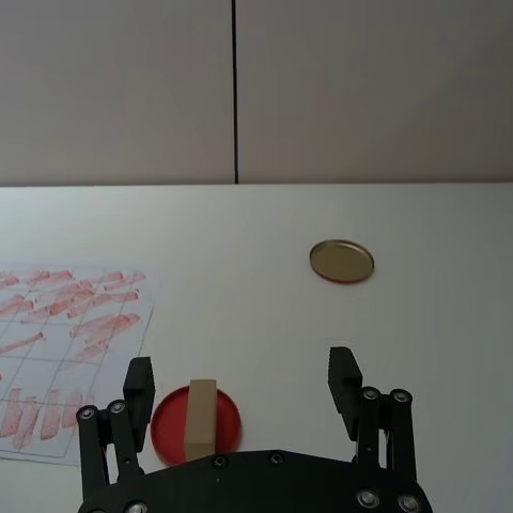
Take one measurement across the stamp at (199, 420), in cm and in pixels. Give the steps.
Physical size ≈ 1.8 cm
Edge pixels: (187, 420), (215, 421)
Apparent size = √((215 - 187)² + (421 - 420)²) = 28 px
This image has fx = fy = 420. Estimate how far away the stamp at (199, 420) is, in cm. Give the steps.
Distance from the camera = focal length × physical size / apparent size = 420 × 1.8 / 28 = 27.0 cm
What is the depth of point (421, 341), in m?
0.364
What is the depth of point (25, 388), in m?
0.331
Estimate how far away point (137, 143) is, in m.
0.534
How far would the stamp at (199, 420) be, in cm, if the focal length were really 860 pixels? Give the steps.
Distance from the camera = focal length × physical size / apparent size = 860 × 1.8 / 28 = 55.3 cm
